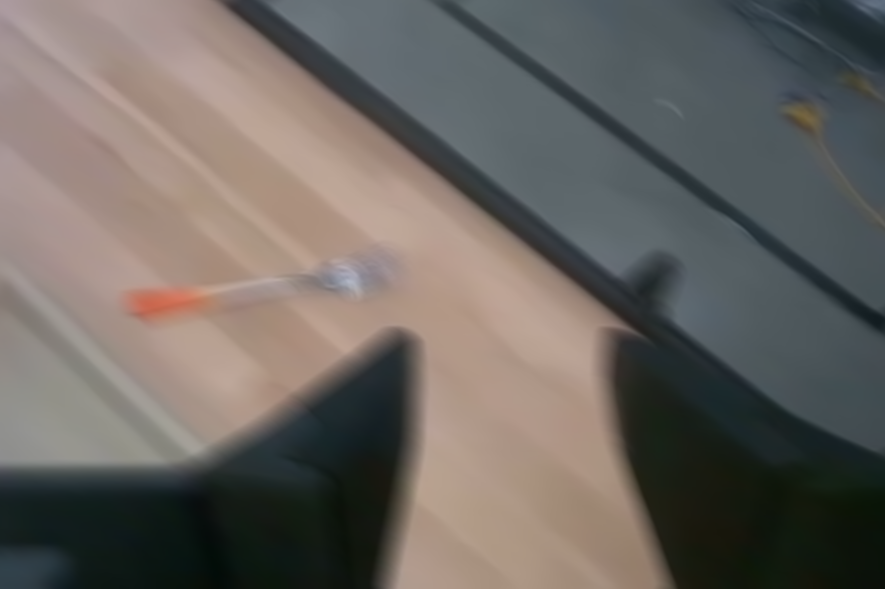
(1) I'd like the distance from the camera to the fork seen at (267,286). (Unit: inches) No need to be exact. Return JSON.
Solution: {"estimate_in": 17}
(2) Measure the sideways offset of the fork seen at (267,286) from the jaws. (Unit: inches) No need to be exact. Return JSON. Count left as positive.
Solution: {"left_in": 6}
